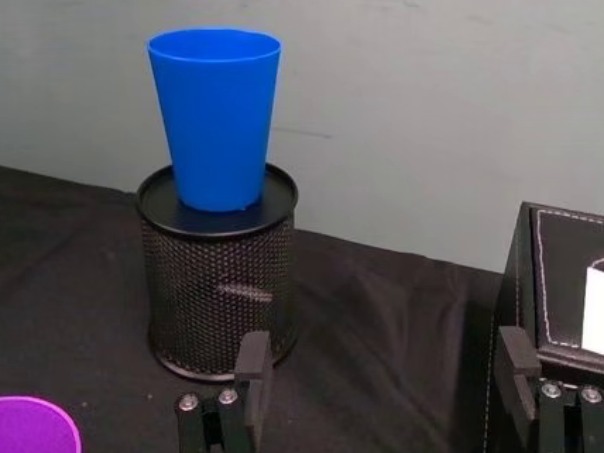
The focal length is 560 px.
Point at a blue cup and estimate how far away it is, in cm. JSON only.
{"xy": [213, 74], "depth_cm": 24.1}
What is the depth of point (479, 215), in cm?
74.0
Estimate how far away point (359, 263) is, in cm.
41.1
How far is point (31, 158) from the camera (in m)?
0.89
